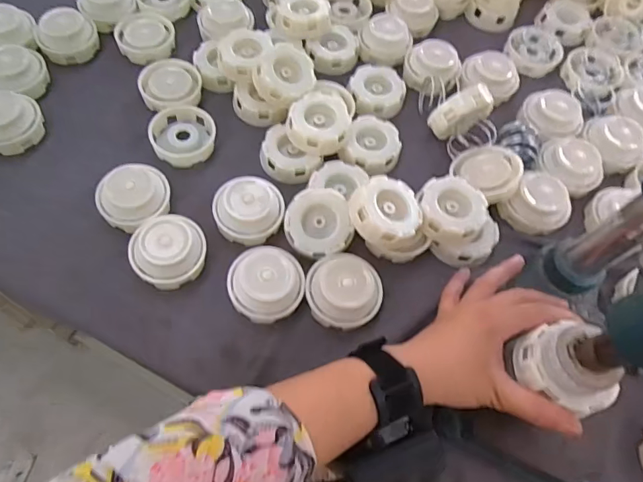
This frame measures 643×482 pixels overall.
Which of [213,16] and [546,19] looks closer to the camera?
[213,16]

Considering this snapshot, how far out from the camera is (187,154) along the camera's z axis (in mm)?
482

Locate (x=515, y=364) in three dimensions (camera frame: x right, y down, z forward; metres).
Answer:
(0.142, 0.091, 0.353)

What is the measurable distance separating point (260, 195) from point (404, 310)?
171mm

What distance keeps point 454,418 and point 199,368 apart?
0.21 m

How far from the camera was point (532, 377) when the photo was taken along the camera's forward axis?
33.8cm

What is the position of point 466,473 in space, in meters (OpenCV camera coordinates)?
(0.109, 0.177, 0.361)

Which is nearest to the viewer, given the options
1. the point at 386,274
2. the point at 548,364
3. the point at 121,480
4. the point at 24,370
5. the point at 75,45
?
the point at 121,480

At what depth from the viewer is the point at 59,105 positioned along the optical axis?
1.678ft

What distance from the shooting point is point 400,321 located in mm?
427

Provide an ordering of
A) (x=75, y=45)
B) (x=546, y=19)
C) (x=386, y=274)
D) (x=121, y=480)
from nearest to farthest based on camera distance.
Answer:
1. (x=121, y=480)
2. (x=386, y=274)
3. (x=75, y=45)
4. (x=546, y=19)

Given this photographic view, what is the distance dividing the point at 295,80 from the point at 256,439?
36.9cm

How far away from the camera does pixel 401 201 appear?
1.416 ft

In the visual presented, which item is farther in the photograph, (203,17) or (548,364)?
(203,17)

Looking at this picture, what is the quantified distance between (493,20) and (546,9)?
0.249ft

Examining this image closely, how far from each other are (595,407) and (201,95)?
0.47 m

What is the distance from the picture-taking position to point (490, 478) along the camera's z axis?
14.36 inches

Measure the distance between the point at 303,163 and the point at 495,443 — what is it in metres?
0.30

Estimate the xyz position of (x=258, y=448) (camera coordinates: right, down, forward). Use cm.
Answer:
(-3.7, 11.9, 26.3)

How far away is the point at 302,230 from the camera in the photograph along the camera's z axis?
42.7cm

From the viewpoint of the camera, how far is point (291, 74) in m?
0.49

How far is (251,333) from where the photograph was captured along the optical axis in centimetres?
39.7

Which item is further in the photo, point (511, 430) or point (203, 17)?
point (203, 17)
